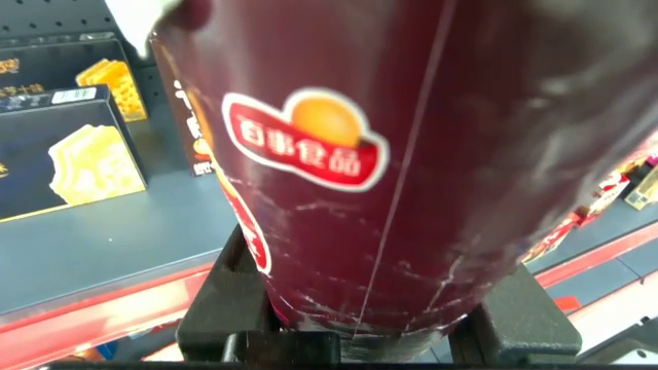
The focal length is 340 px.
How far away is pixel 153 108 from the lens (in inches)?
17.79

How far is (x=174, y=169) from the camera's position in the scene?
37.3 cm

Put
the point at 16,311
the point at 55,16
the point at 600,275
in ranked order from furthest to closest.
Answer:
the point at 600,275 > the point at 55,16 > the point at 16,311

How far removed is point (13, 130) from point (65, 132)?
32mm

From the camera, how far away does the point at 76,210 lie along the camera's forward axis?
1.060ft

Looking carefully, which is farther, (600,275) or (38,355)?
(600,275)

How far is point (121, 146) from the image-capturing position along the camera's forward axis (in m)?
0.303

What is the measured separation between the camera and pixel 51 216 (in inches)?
12.40

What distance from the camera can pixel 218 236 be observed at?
31.0cm

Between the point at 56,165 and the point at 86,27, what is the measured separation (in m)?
0.194

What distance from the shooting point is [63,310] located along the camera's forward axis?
0.858 feet

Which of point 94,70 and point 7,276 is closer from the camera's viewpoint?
point 7,276

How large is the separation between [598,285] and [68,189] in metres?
1.196

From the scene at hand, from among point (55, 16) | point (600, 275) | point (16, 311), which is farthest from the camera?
point (600, 275)

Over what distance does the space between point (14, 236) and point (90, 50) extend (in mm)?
208

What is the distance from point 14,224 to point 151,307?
0.156m

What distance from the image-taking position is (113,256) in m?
0.289

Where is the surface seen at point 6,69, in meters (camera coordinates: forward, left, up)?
(0.346, 0.335, 0.125)

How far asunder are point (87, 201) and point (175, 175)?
84 mm

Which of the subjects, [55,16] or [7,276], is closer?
[7,276]

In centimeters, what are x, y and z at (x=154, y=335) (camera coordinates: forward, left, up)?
(58.2, 30.5, -25.7)

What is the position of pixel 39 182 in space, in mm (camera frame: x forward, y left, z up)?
(295, 258, 6)

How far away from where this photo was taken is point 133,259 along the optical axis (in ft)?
0.947
